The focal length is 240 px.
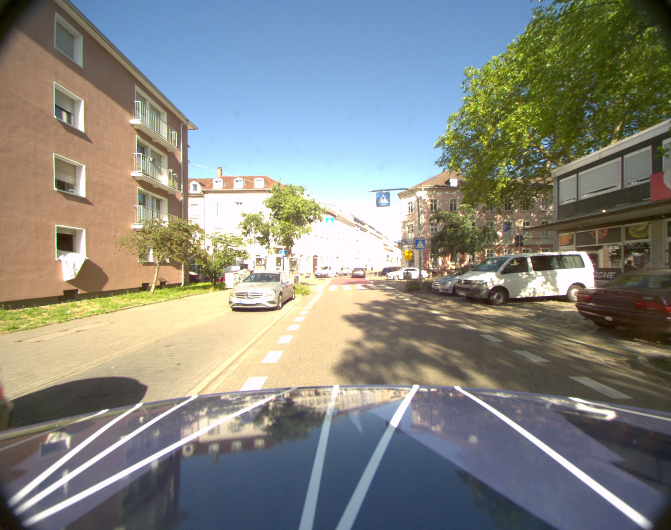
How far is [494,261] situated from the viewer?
9554 millimetres

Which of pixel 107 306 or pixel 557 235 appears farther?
pixel 557 235

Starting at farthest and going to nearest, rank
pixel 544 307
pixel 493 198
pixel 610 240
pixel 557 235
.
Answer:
pixel 493 198 > pixel 557 235 > pixel 610 240 > pixel 544 307

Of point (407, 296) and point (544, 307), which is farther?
point (407, 296)

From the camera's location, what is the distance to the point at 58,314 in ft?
25.2

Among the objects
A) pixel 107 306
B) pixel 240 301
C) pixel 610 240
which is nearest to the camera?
pixel 240 301

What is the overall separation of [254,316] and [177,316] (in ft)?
8.53

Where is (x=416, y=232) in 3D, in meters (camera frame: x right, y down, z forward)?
(10.96, -4.79, 32.38)

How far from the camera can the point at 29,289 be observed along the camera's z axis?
27.5 feet

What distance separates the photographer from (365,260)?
69859 mm

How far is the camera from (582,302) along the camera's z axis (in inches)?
214

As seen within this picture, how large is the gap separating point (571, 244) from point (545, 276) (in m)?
7.91

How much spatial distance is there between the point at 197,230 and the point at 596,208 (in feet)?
70.2

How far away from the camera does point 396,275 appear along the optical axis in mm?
27034

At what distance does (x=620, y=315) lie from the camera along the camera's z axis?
184 inches

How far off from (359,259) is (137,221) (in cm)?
5542

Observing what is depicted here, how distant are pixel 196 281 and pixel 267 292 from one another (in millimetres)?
19009

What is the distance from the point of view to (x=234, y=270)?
28.1 m

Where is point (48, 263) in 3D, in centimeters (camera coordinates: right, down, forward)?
(-1094, -18, 893)

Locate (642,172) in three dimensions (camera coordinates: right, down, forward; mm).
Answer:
(13743, -4253, 10582)

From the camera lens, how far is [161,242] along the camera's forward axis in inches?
489

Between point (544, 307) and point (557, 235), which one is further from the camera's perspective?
point (557, 235)

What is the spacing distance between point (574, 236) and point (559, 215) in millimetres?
1630
